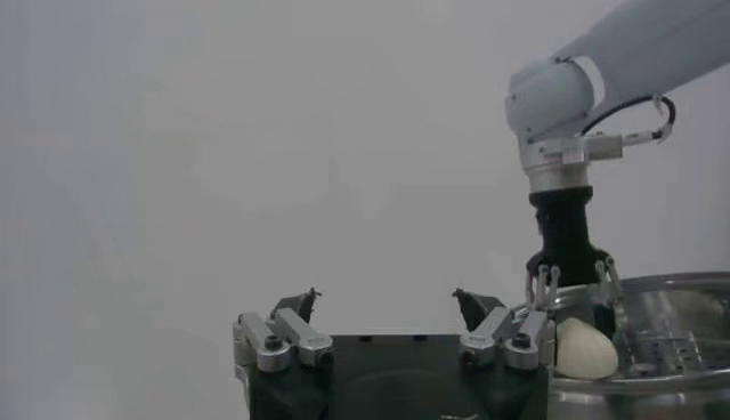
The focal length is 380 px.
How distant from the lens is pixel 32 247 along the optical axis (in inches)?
23.05

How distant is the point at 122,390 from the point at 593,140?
2.516 ft

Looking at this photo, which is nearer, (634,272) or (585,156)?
(585,156)

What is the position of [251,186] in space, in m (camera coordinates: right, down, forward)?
(-0.188, -0.049, 0.623)

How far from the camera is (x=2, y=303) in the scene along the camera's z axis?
585 millimetres

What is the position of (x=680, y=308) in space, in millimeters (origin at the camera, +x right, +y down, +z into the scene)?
(362, 106, 428)

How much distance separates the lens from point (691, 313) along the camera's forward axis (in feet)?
1.383

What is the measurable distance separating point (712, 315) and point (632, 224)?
35.8 cm

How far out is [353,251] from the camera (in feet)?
2.122

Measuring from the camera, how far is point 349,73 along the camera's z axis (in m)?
0.632

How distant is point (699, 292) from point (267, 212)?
1.902ft

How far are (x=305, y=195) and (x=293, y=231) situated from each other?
6.2cm

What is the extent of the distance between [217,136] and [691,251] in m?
0.906

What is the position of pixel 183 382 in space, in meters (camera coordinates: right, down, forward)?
(-0.303, 0.277, 0.621)

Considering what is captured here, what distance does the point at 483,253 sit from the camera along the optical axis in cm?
69.9

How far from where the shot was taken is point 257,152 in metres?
0.621

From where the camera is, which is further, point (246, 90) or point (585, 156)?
point (246, 90)

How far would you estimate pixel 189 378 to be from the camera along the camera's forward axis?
2.040 ft

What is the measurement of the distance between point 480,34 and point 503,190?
0.277m

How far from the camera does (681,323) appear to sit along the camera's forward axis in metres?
0.431

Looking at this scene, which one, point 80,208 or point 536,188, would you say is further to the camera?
point 80,208
